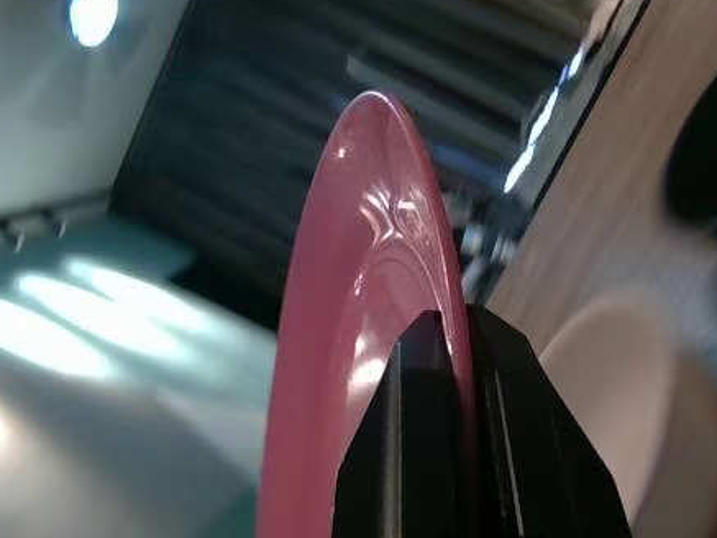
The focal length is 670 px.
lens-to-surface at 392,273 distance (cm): 18.1
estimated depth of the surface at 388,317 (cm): 18.6
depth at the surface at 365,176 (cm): 19.2
